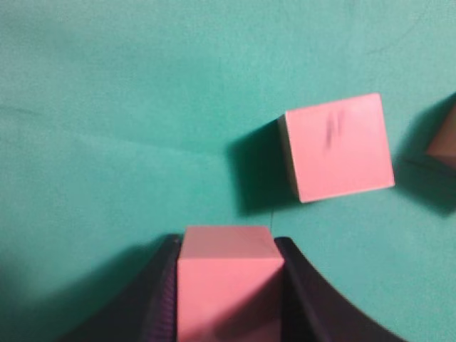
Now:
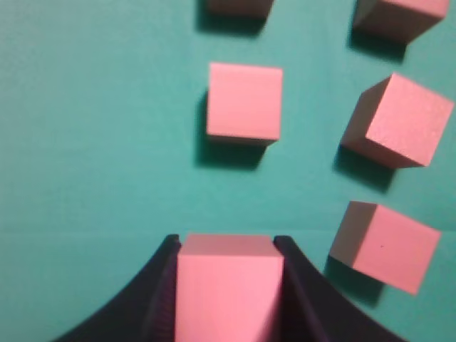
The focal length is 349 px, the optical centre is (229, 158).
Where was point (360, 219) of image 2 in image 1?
out of view
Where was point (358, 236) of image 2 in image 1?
out of view
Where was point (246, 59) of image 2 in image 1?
out of view
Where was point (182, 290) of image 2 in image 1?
moved
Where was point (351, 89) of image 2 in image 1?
out of view
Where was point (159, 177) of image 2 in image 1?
out of view
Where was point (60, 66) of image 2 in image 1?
out of view
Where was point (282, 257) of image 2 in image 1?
on the gripper
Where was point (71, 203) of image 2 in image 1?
out of view
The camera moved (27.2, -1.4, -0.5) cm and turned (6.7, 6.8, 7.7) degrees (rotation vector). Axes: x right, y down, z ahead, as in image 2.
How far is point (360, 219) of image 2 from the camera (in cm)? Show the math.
Match in image 1: out of view, so can't triangulate
Depth ≈ 15.9 cm
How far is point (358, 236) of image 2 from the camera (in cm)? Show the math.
Match in image 1: out of view, so can't triangulate
Depth ≈ 15.5 cm
